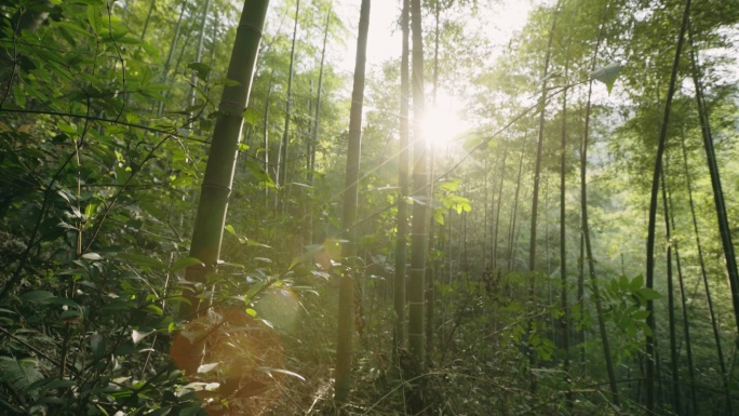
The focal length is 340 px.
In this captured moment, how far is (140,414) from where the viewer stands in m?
0.58

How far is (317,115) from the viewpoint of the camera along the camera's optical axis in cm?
775

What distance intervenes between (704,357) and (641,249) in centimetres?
452

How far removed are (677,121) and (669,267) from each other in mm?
3697

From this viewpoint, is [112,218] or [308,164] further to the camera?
[308,164]

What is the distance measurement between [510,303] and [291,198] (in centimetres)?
192

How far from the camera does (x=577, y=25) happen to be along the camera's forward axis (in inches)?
199

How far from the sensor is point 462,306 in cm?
284

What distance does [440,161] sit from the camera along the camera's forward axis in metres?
7.77

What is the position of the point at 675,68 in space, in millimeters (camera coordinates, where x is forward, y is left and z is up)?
(3195, -2859, 1301)

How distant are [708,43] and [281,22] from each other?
716 centimetres

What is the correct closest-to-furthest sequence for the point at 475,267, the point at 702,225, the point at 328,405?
the point at 328,405, the point at 702,225, the point at 475,267

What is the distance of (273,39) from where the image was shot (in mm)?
7148

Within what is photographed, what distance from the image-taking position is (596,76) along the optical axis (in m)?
0.58

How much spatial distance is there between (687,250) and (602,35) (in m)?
7.30

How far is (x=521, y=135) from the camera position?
340 inches

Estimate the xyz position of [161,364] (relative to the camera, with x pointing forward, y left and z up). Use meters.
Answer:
(2.04, 1.24, -0.93)

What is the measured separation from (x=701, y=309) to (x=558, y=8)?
13425 mm

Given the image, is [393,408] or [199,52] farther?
[199,52]

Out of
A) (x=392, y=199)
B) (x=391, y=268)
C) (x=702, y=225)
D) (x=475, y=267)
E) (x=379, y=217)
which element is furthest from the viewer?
(x=475, y=267)

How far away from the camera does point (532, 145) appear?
8.49 meters

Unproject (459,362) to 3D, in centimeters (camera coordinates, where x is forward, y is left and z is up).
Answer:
(283, -75, -128)

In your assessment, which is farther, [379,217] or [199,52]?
[199,52]
